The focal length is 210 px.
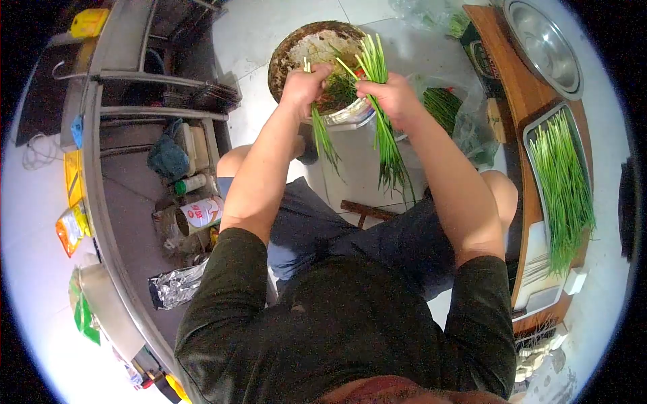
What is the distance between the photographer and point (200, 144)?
82.7 cm

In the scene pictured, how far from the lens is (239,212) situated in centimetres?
31.3

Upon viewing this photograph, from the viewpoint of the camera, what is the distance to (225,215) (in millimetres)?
314

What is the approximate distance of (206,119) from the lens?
84.5 cm

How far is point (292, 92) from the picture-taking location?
0.31m

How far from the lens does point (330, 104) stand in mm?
596

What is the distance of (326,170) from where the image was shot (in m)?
0.86

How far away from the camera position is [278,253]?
0.49 m
